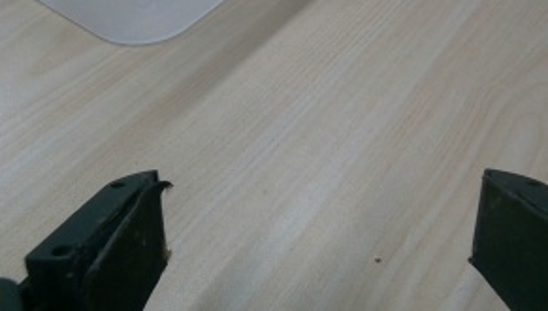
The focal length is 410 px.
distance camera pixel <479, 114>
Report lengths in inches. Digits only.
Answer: 6.5
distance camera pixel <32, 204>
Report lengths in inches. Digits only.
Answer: 5.7
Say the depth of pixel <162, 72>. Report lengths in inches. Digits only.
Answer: 7.1
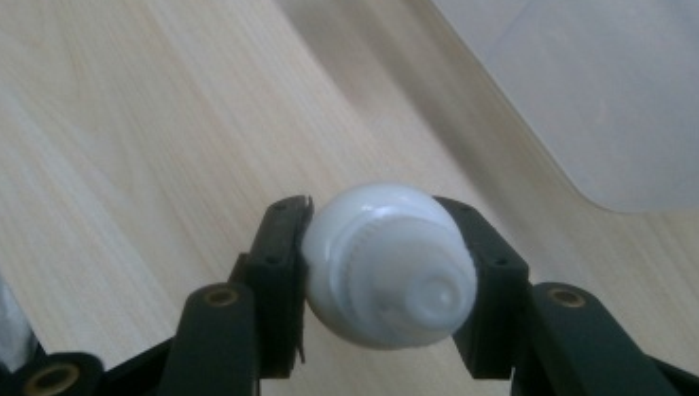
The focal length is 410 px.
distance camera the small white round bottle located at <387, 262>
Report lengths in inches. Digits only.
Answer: 2.6
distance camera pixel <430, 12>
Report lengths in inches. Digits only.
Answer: 7.2
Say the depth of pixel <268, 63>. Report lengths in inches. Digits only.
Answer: 6.9
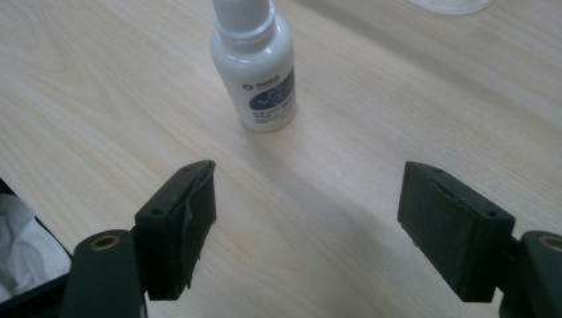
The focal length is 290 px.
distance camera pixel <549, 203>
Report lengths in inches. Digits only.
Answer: 5.0
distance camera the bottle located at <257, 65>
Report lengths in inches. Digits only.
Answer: 3.9
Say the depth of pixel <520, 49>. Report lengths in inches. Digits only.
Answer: 5.9
